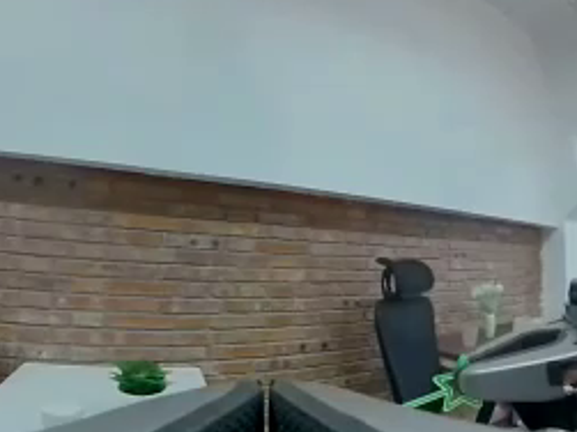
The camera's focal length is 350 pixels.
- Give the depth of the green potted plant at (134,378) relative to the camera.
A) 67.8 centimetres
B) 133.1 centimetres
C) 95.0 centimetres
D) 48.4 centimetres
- A
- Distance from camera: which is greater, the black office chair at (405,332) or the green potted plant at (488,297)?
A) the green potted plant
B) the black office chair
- A
